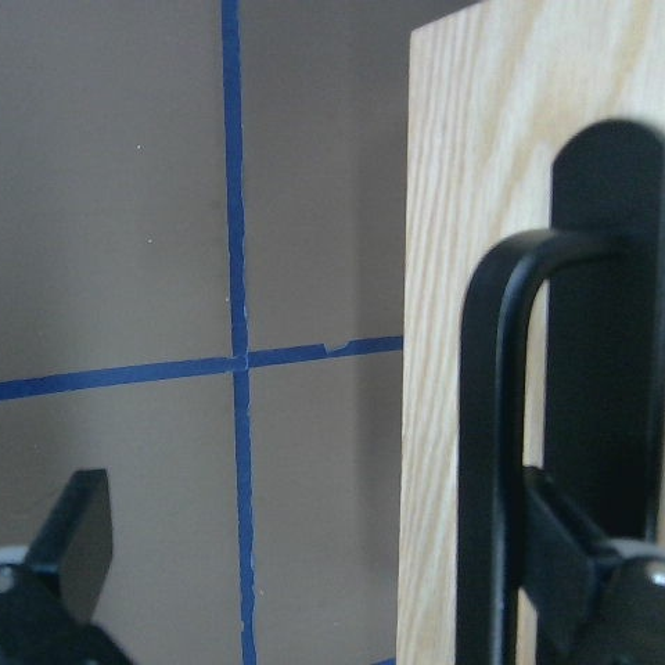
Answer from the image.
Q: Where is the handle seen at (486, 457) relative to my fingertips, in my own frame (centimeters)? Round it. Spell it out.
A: Four centimetres right, then two centimetres up, then two centimetres back.
